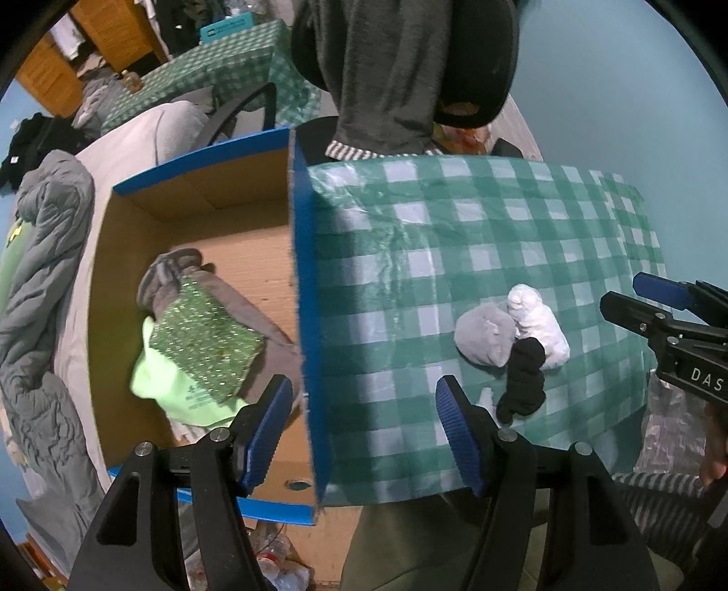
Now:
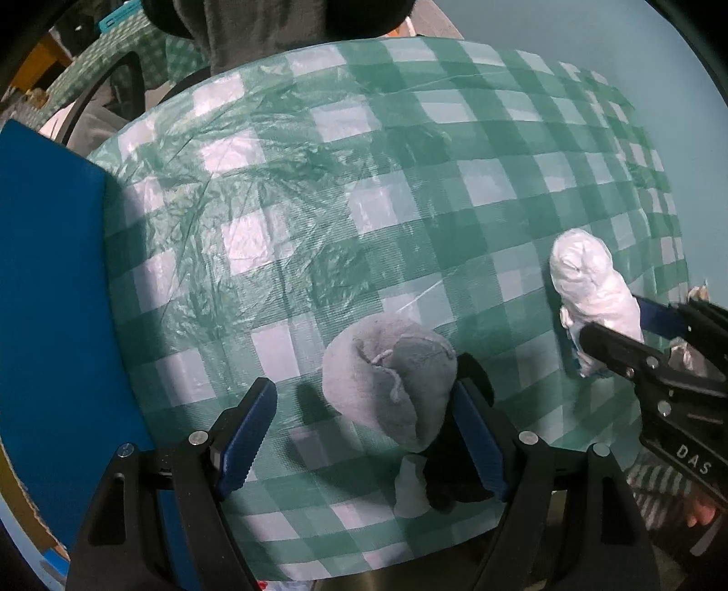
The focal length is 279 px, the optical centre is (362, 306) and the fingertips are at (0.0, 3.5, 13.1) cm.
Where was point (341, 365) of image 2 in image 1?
[467, 323]
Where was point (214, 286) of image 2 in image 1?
[402, 280]
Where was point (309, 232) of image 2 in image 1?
[452, 264]
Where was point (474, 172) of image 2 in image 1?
[527, 248]
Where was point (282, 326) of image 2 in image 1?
[435, 307]
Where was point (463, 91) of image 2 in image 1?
[527, 199]
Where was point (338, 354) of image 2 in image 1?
[465, 319]
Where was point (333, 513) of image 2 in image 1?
[434, 429]
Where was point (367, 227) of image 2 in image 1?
[478, 268]
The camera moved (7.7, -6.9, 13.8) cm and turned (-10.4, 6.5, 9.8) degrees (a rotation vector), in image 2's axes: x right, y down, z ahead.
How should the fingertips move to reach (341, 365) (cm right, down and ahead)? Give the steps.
In image 1: (467, 323)
Lens distortion: small
With the camera's turn undone = (467, 323) rotated by (10.4, -6.5, -9.8) degrees = (430, 258)
Shift in y = 258 - 365 = -107 px
Pixels from centre = 258 - 306 = -48 px
Depth = (focal length × move down - pixels from centre × move ahead) / shift = (279 × (-6.9) - (-48) × 13.8) / (-107) = (-1925.1 - (-662.4)) / (-107) = -1262.7 / (-107) = 11.8 cm
Right of the camera = (x - centre x) × depth / focal length = (341 - 362) × 11.8 / 279 = -0.9 cm
Down from the camera = (y - centre y) × depth / focal length = (365 - 306) × 11.8 / 279 = 2.5 cm
Offset = (right, down, depth) - fingertips = (-0.9, 2.5, 11.8) - (0.0, 3.5, 13.1) = (-0.9, -1.0, -1.3) cm
Would closing now pinch that exact spot? maybe
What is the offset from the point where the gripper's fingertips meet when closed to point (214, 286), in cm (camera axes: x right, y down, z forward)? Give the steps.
In image 1: (402, 280)
Lens distortion: too large to triangulate
Depth by eye ≈ 13.3 cm
Right of the camera ≈ -7.8 cm
Down from the camera ≈ -1.1 cm
Offset = (right, down, depth) - fingertips = (-7.8, -1.1, 13.3) - (0.0, 3.5, 13.1) = (-7.8, -4.6, 0.2) cm
Would closing now pinch that exact spot? no
